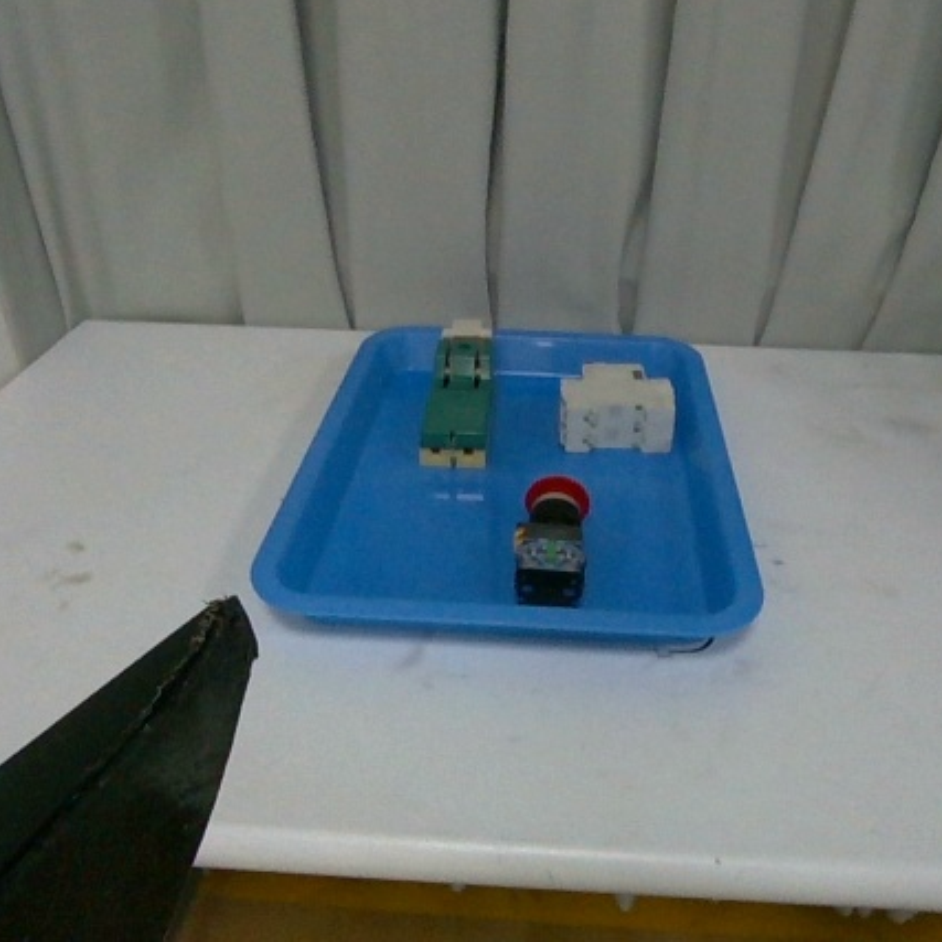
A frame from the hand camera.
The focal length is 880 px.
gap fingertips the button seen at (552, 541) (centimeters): 37.9
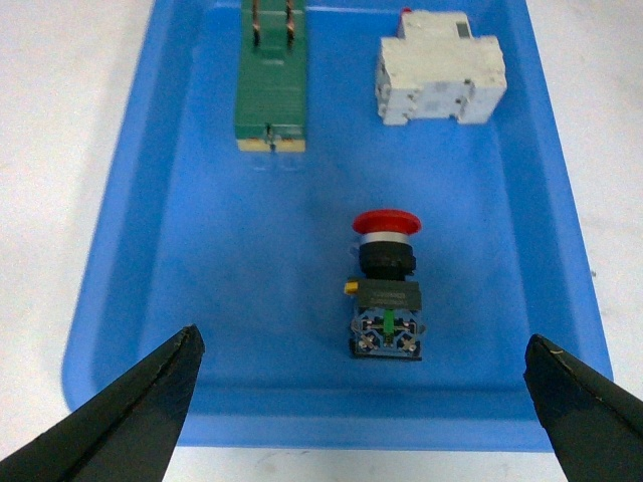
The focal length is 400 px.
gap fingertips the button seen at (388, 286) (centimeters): 10.4
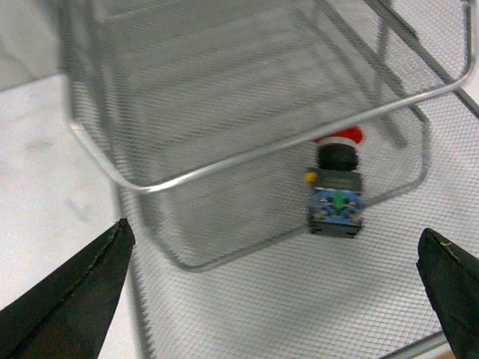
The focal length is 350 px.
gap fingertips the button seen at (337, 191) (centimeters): 18.4
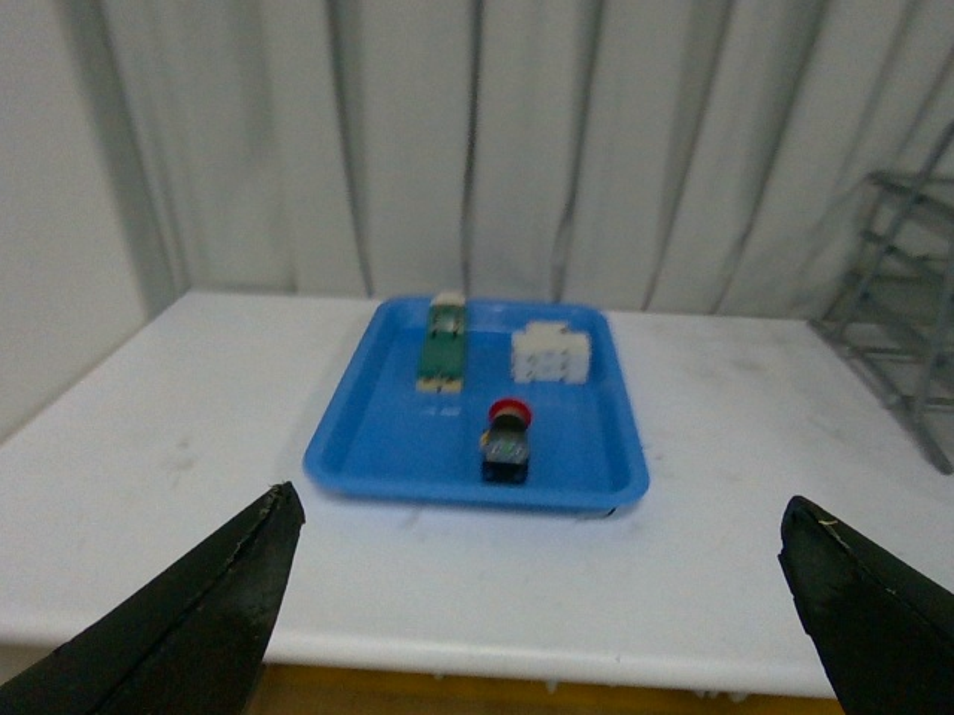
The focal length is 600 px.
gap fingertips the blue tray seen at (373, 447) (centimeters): 42.9
